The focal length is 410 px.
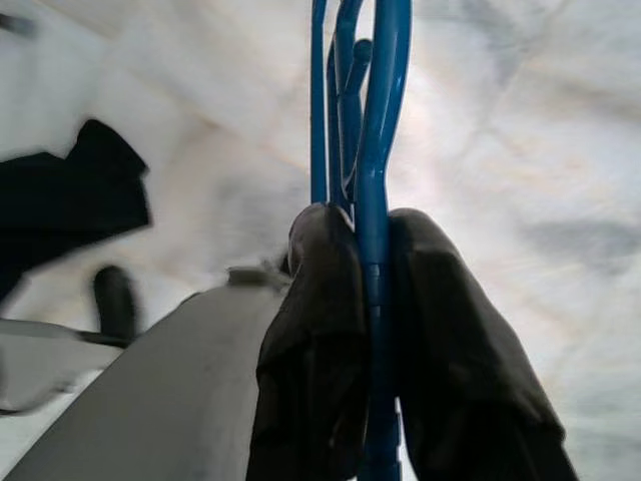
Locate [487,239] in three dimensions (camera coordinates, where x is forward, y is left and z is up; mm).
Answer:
(622, -257, -9)

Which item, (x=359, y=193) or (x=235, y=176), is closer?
(x=359, y=193)

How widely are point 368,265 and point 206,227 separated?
58.8 cm

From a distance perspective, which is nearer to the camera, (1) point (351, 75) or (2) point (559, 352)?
(1) point (351, 75)

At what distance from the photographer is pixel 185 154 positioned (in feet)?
2.054

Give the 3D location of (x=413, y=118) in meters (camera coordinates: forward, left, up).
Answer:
(0.604, -0.138, 0.173)

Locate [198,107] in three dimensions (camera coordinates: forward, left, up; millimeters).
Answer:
(609, 185, 191)

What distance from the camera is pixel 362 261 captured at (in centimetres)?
7.7

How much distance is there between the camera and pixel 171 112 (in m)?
0.610

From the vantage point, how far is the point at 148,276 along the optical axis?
2.108 ft

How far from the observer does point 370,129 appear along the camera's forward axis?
0.265 feet

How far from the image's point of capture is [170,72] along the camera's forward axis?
60.5cm

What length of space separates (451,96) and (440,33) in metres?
0.094

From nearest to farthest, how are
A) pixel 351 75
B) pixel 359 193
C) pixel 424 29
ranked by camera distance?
pixel 359 193 → pixel 351 75 → pixel 424 29

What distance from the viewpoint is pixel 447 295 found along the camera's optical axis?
0.208 ft

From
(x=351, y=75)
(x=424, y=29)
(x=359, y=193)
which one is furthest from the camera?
(x=424, y=29)

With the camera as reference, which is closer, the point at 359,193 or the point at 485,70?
the point at 359,193

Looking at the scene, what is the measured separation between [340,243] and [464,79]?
61.2cm

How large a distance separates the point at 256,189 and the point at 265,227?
0.061m

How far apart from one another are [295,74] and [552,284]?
51.2 cm

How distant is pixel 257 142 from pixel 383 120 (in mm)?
557

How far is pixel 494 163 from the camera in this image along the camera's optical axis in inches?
24.21

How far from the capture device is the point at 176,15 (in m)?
0.599
